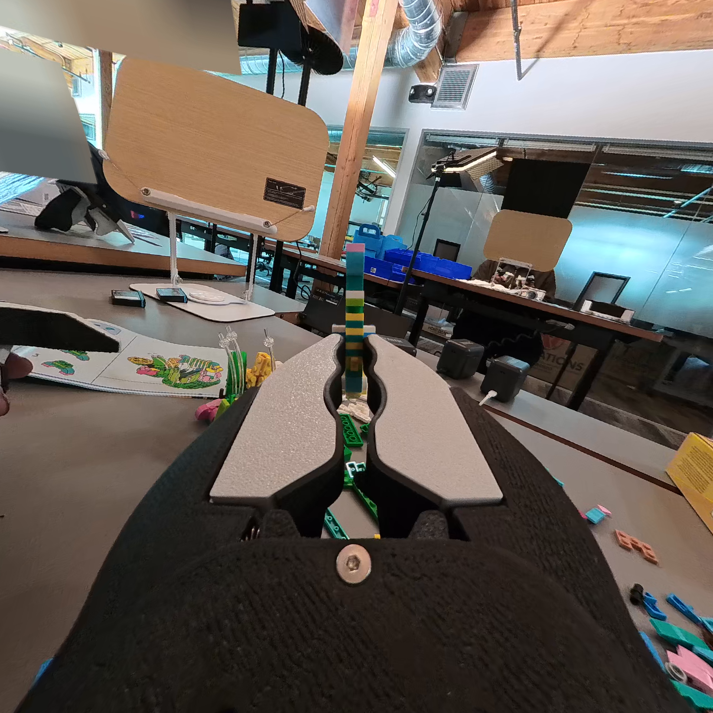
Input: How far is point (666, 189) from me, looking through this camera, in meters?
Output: 2.755 m.
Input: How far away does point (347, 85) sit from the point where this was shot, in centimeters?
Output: 383.7 cm.
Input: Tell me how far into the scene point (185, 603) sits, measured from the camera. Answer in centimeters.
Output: 4.5 cm.
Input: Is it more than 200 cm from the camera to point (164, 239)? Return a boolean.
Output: False
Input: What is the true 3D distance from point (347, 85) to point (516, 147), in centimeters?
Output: 228.9 cm.
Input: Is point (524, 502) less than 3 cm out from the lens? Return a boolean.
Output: False
